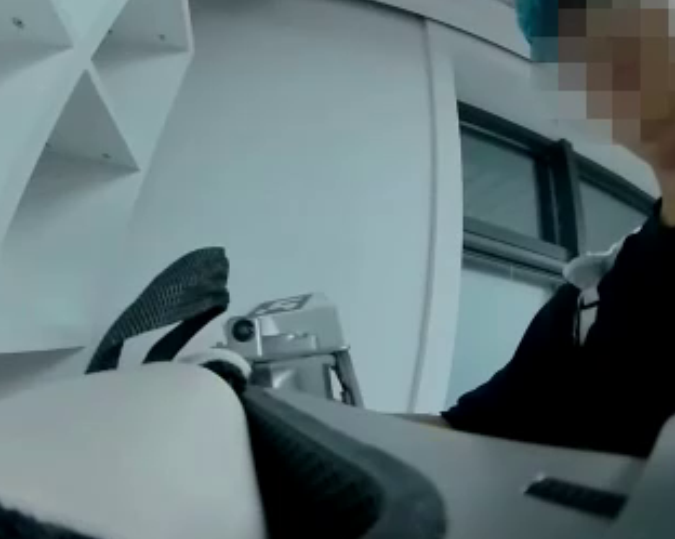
The point at 451,241 and the point at 256,325: distance?
A) 147 cm B) 33 cm C) 54 cm D) 89 cm
D)
Need depth of the point at 451,241 from the camera.
A) 211 cm B) 102 cm
B)
Distance from camera: which is greater, the point at 89,1 or the point at 407,364?
A) the point at 89,1 B) the point at 407,364
B)
Give me the range from the camera to the point at 256,325.
A) 23 cm B) 13 cm
A)
In this picture, how far from the camera is the point at 325,122?
A) 211 cm B) 99 cm
B)
From this vantage point, how far off is the point at 286,50?
A) 25 cm B) 101 cm C) 50 cm D) 201 cm
B)
